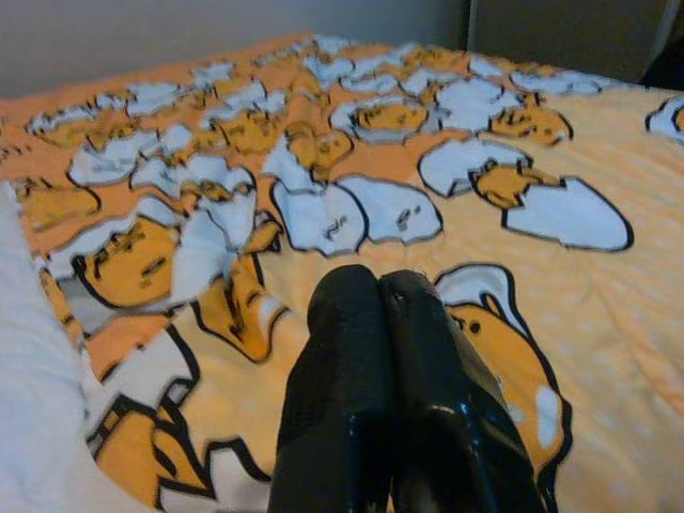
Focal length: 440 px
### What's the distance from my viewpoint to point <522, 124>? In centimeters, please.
From the lens, point <522, 124> is about 60.4 cm away.

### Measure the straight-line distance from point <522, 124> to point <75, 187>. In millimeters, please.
From point <522, 124> to point <75, 187> it is 623 mm.

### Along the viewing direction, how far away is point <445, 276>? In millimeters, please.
From where the picture was taken, point <445, 276> is about 376 mm away.

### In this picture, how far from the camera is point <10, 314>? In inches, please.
Point <10, 314> has a depth from the camera of 16.1 in.

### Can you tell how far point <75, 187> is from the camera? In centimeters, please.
From the viewpoint of this photo, point <75, 187> is 59.3 cm away.

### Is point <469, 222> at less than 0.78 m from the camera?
Yes

